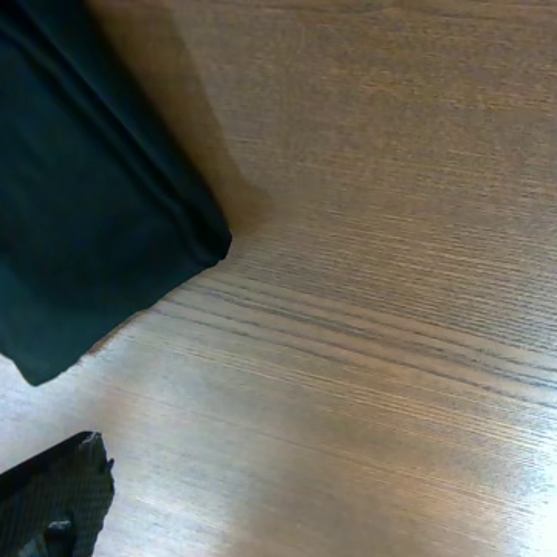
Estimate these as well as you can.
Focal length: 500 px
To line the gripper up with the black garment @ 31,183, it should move 178 mm left and 2 mm up.
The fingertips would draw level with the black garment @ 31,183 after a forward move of 207 mm.
